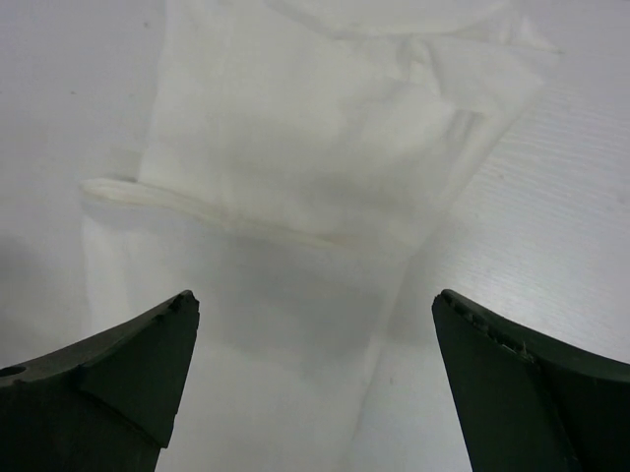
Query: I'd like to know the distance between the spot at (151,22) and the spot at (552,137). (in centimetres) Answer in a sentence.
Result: The Euclidean distance from the spot at (151,22) to the spot at (552,137) measures 27.9 centimetres.
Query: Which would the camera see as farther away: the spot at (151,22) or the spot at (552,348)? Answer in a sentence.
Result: Of the pair the spot at (151,22) and the spot at (552,348), the one farther out is the spot at (151,22).
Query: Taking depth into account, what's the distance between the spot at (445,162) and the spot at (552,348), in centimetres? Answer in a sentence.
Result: The Euclidean distance from the spot at (445,162) to the spot at (552,348) measures 16.7 centimetres.
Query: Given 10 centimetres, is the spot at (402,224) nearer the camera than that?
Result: No.
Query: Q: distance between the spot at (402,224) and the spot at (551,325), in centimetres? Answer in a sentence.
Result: distance from the spot at (402,224) to the spot at (551,325) is roughly 10.5 centimetres
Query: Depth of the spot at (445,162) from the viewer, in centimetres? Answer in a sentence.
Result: Measured from the camera, the spot at (445,162) is 23.7 centimetres away.
